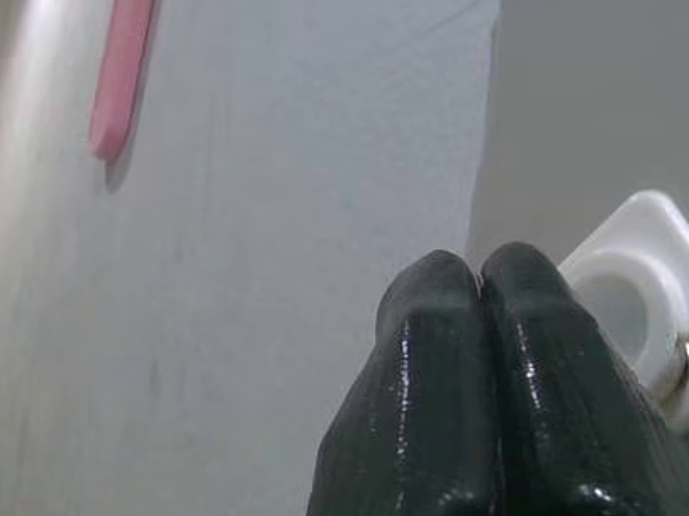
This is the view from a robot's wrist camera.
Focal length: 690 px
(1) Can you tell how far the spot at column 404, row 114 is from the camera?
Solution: approx. 193 millimeters
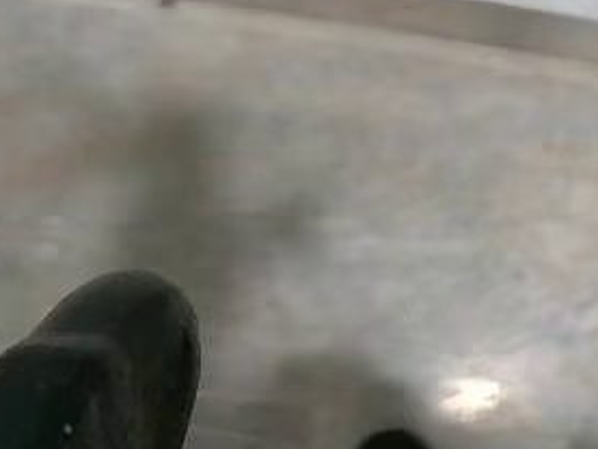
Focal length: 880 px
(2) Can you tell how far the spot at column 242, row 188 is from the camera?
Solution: approx. 678 millimeters
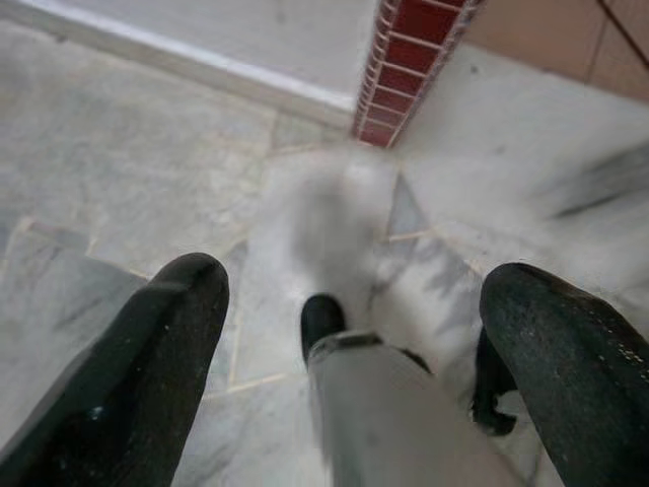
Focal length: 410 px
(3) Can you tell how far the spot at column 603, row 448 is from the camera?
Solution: approx. 64 millimeters
